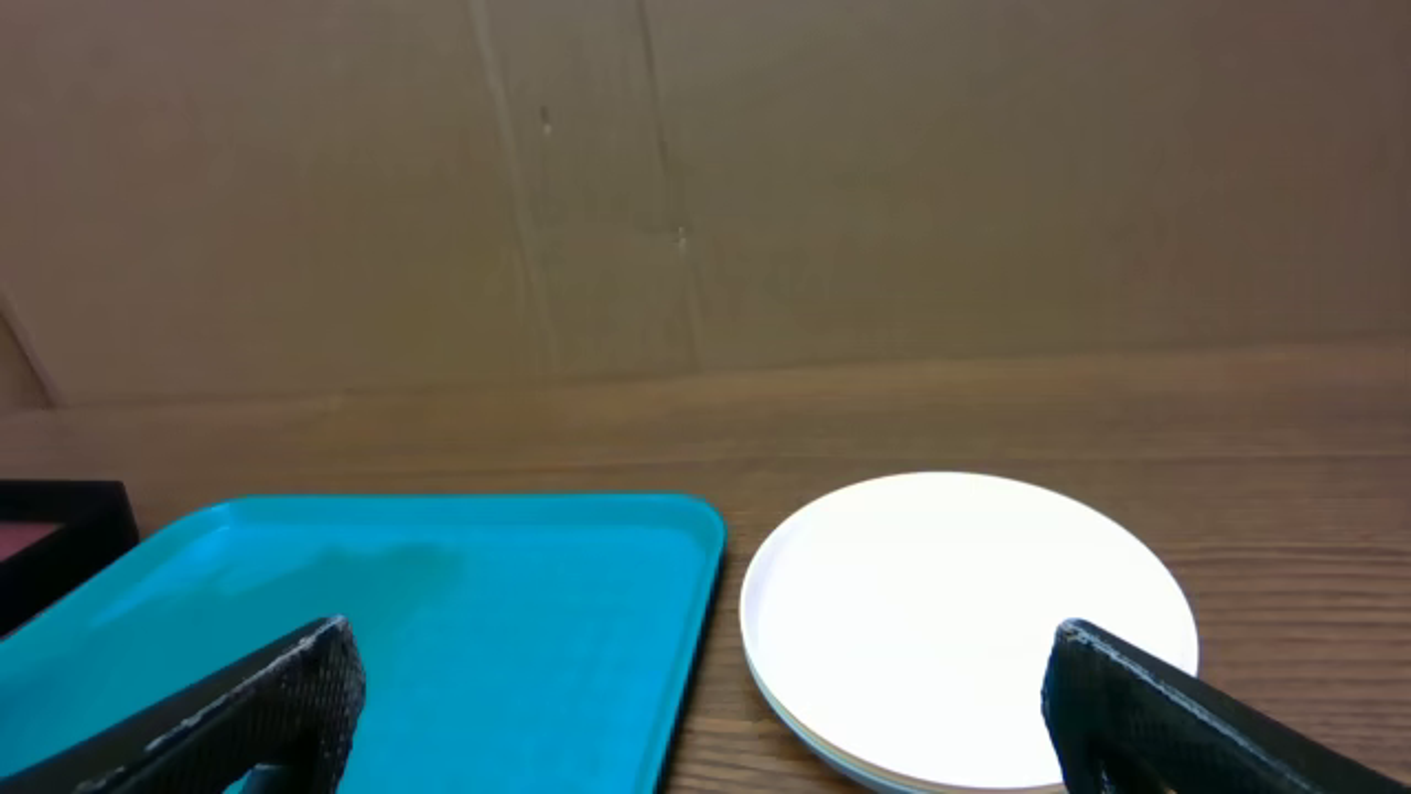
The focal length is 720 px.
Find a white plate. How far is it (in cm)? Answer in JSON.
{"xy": [918, 581], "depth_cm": 35.2}
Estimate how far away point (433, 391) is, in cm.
72.1
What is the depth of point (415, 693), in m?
0.343
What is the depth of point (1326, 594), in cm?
31.5
